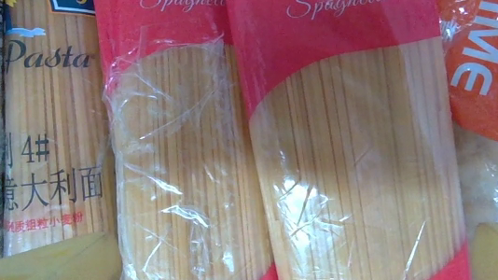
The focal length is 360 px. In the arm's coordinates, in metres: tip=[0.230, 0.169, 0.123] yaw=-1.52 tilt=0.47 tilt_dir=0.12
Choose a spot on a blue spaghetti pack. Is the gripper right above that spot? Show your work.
Blue spaghetti pack: pixel (53, 65)
Going straight down, the gripper lands at: (298, 196)
Offset right in the picture ≈ -0.105 m
Offset up in the picture ≈ 0.058 m
Picture right, in the arm's axes = (cos(yaw), sin(yaw)) = (cos(-1.52), sin(-1.52)) = (0.051, -0.999)
Picture up, in the arm's axes = (-sin(yaw), cos(yaw)) = (0.999, 0.051)
Move = offset right * picture right + offset up * picture up = -0.105 * (0.051, -0.999) + 0.058 * (0.999, 0.051) = (0.053, 0.108) m
New position = tip + move = (0.230, 0.169) + (0.053, 0.108) = (0.283, 0.277) m
Length of the move = sqrt(0.053^2 + 0.108^2) = 0.120 m
Lined up (within 0.02 m)? 0.120 >= 0.02, so no
